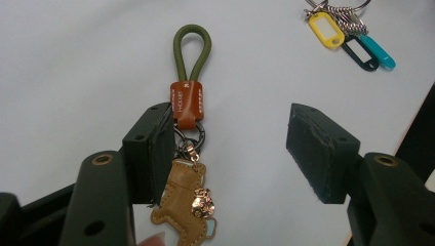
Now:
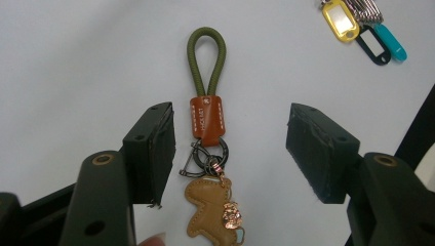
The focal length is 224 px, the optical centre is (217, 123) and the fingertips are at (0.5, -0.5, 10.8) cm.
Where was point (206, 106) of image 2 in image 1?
[186, 90]
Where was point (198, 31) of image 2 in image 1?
[185, 27]
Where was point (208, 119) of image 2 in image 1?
[187, 102]
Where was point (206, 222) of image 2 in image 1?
[173, 209]
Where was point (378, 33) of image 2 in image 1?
[364, 42]
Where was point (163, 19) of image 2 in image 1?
[155, 19]
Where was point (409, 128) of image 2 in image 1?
[409, 129]
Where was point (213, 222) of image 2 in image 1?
[181, 209]
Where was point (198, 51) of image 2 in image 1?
[185, 47]
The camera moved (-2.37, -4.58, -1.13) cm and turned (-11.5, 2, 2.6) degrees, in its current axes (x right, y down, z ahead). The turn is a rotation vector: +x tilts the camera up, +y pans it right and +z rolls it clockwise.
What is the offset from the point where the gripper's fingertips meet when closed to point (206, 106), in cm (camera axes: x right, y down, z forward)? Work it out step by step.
In image 1: (186, 90)
Lens distortion: small
Corrected for the turn = (186, 90) rotated by (11.5, -2, -2.6) degrees = (174, 43)
Disparity in y = 43 − 106 = -63 px
Pixels from centre = 43 − 123 = -80 px
Depth = (focal length × move down − pixels from centre × move ahead) ÷ disparity = (224 × (-4.58) − (-80) × (-1.13)) ÷ (-63) = (-1025.92 − 90.4) ÷ (-63) = -1116.32 ÷ (-63) = 17.7 cm
Right of the camera = (x − centre x) × depth ÷ focal length = (206 − 217) × 17.7 ÷ 224 = -0.9 cm
Down from the camera = (y − centre y) × depth ÷ focal length = (106 − 123) × 17.7 ÷ 224 = -1.3 cm
From the fingertips = (right, down, depth) − fingertips = (-0.9, -1.3, 17.7) − (0.5, -0.5, 10.8) = (-1.4, -0.8, 6.9) cm
Would the fingertips close on that exact spot? no
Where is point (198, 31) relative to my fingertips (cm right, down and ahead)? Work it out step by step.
In image 1: (185, 27)
Lens distortion: small
Corrected for the turn = (185, 27) rotated by (11.5, -2, -2.6) degrees = (167, -31)
Disparity in y = -31 − 31 = -62 px
Pixels from centre = -31 − 123 = -154 px
Depth = (focal length × move down − pixels from centre × move ahead) ÷ disparity = (224 × (-4.58) − (-154) × (-1.13)) ÷ (-62) = (-1025.92 − 174.02) ÷ (-62) = -1199.94 ÷ (-62) = 19.4 cm
Right of the camera = (x − centre x) × depth ÷ focal length = (198 − 217) × 19.4 ÷ 224 = -1.6 cm
Down from the camera = (y − centre y) × depth ÷ focal length = (31 − 123) × 19.4 ÷ 224 = -8.0 cm
From the fingertips = (right, down, depth) − fingertips = (-1.6, -8.0, 19.4) − (0.5, -0.5, 10.8) = (-2.1, -7.5, 8.6) cm
Would the fingertips close on that exact spot? no
